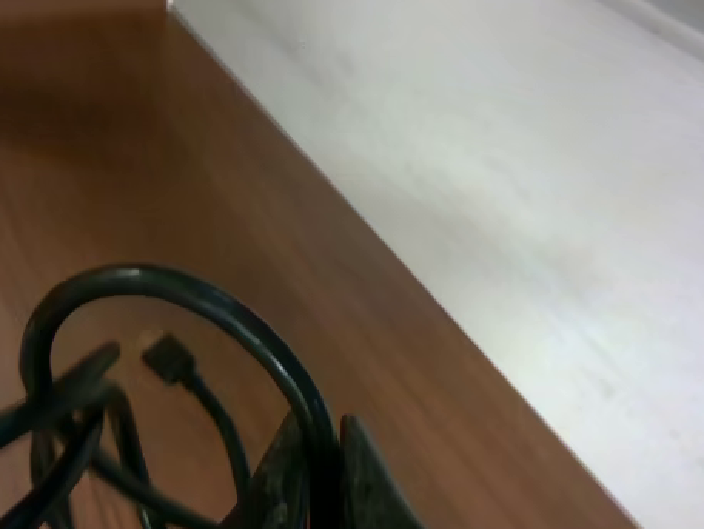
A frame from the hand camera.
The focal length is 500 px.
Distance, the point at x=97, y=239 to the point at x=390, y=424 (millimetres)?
approx. 386 mm
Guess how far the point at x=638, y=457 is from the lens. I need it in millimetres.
approx. 480 mm
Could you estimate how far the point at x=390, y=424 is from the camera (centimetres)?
approx. 50.9 cm
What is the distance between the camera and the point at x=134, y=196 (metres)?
approx. 0.617 m
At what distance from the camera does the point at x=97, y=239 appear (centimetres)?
approx. 56.3 cm
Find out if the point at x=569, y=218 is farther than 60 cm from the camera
no
